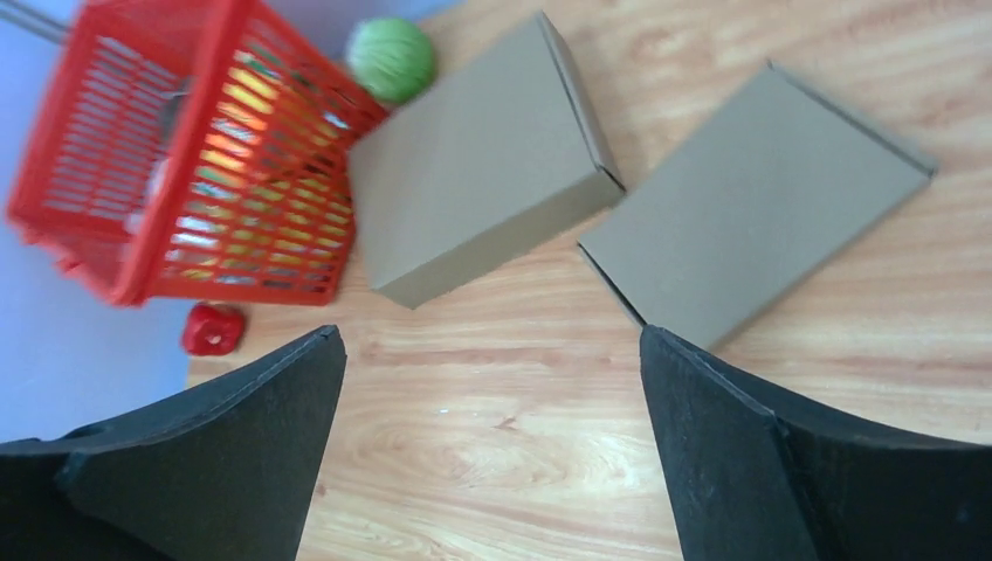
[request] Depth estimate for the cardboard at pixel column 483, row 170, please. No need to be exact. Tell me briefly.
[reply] Maybe 18 in.
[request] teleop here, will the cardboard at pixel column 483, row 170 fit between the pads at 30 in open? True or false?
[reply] True
